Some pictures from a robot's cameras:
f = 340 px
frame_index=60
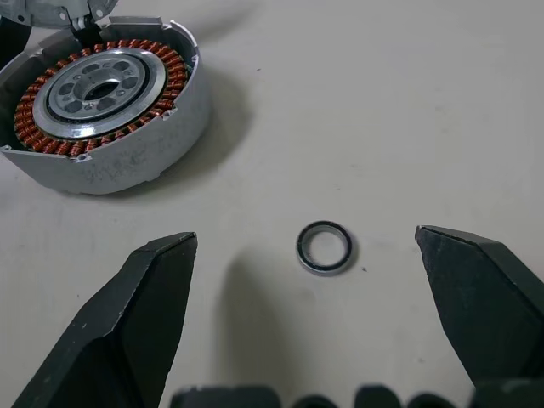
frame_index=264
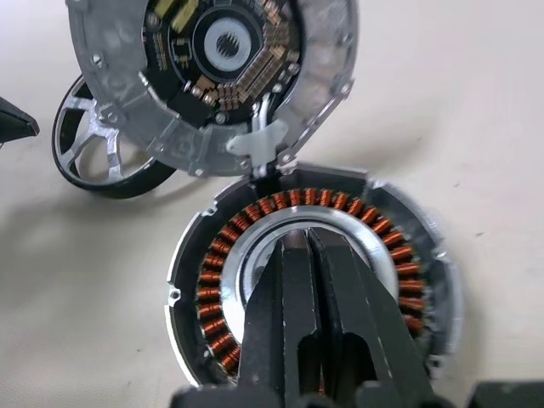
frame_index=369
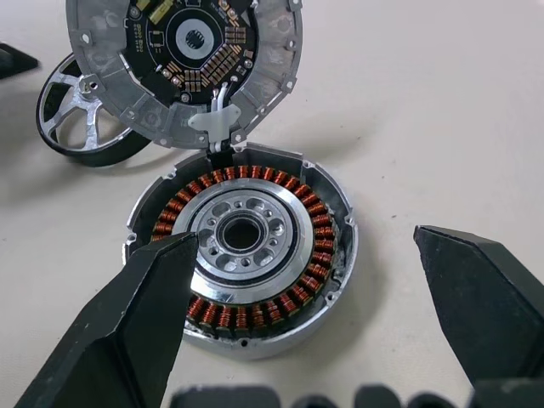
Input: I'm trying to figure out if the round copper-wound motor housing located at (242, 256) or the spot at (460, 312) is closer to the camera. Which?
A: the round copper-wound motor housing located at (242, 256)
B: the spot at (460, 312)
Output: B
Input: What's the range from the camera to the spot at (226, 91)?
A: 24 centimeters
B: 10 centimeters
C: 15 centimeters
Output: C
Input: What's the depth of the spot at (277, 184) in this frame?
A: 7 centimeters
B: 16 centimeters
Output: B
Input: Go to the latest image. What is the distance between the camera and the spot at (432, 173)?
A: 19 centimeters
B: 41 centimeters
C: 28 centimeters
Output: A
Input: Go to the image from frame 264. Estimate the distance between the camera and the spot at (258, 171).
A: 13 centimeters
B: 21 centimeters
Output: A
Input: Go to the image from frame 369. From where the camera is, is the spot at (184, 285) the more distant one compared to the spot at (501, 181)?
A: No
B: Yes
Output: A
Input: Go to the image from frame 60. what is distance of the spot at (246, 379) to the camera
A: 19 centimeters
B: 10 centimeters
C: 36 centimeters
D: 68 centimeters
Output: B
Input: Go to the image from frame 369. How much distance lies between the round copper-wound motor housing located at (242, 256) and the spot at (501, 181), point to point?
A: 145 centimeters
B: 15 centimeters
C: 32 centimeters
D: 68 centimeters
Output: B
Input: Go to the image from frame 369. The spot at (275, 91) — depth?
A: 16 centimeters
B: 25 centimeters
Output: A
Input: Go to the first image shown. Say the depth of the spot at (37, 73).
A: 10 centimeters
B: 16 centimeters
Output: B
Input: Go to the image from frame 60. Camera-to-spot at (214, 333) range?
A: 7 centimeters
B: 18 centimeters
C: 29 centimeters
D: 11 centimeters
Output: D
